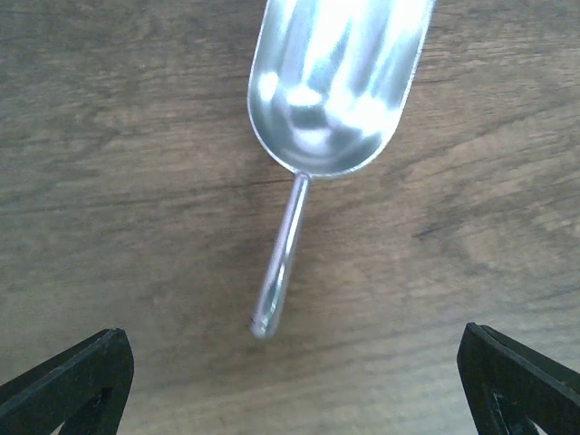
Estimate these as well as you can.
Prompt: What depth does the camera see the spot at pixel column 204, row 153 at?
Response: about 16.2 cm

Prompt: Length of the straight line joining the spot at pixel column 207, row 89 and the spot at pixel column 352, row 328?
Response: about 12.8 cm

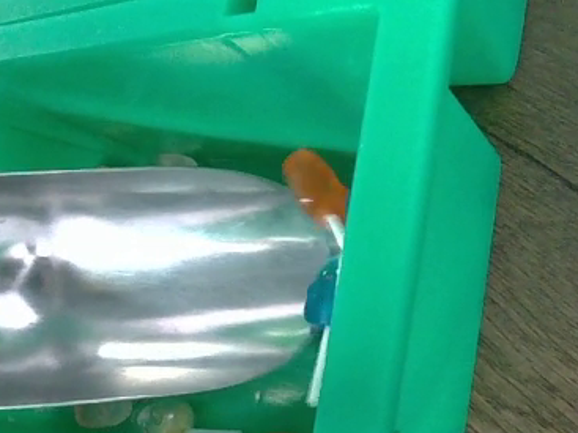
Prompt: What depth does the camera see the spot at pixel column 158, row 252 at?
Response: about 14.7 cm

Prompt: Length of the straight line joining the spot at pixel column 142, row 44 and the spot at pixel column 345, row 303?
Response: about 6.6 cm

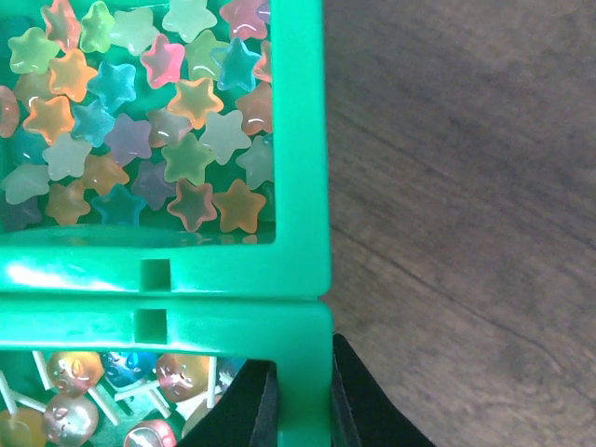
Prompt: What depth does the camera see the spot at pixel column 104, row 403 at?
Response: about 14.1 cm

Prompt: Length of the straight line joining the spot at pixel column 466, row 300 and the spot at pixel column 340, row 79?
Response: about 10.0 cm

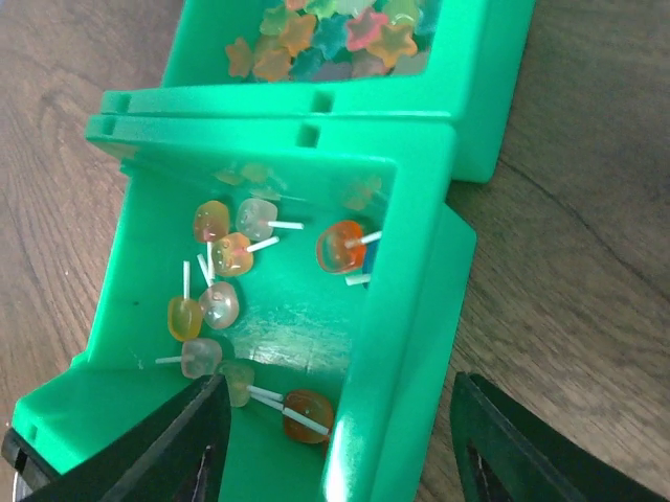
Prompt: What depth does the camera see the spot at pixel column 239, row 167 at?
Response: about 13.5 cm

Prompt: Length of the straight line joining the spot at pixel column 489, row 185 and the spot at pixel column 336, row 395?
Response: about 10.3 cm

